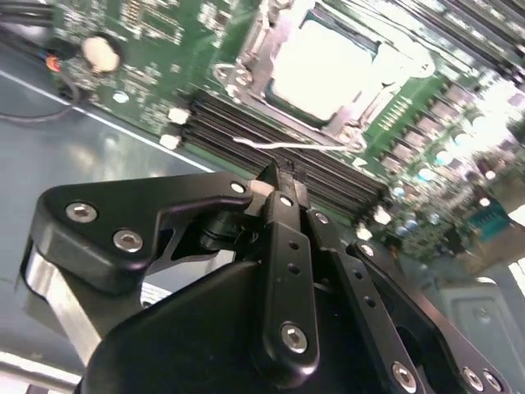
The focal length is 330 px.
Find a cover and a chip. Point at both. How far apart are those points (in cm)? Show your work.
Cover: pixel (256, 42), depth ≈ 16.8 cm
Chip: pixel (324, 66), depth ≈ 16.9 cm
Gap across the image ≈ 3.8 cm
Depth gap = 16.9 - 16.8 = 0.1 cm
Distance = sqrt(gap across the image^2 + depth gap^2) = sqrt(3.8^2 + 0.1^2) = 3.8 cm
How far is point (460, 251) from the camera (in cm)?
22.0
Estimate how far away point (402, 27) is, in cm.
15.7
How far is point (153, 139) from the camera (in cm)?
22.0
